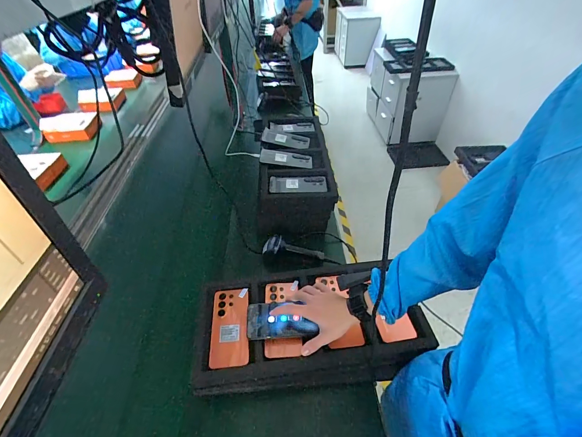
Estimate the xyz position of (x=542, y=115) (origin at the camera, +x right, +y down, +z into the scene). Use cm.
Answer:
(21.8, -8.9, 25.2)

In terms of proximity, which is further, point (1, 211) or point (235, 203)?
point (235, 203)

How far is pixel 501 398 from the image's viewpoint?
296 millimetres

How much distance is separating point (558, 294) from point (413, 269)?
0.230 metres

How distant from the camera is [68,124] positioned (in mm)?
1437

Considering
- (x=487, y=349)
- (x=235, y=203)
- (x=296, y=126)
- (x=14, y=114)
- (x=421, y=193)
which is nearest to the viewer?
(x=487, y=349)

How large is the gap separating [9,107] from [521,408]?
7.130 ft

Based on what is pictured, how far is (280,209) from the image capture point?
885 millimetres

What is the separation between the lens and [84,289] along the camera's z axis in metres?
0.269

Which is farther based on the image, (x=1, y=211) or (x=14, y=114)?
(x=14, y=114)

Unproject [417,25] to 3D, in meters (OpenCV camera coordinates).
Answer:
(0.790, -1.204, 1.814)

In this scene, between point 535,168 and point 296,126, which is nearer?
point 535,168

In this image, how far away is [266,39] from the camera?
6.266ft

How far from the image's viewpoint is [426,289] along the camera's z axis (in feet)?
1.503

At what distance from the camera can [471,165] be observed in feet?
4.840

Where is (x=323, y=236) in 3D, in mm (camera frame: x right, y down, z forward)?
(103, 56, 909)

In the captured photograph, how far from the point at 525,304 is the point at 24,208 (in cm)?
41.1

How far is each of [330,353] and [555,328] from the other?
422 mm

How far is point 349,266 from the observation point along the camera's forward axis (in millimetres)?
721

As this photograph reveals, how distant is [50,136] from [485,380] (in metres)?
1.840

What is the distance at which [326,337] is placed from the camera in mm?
558

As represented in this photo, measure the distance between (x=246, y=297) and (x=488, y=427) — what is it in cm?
49.5

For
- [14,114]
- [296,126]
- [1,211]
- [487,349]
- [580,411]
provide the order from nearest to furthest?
[1,211]
[580,411]
[487,349]
[296,126]
[14,114]
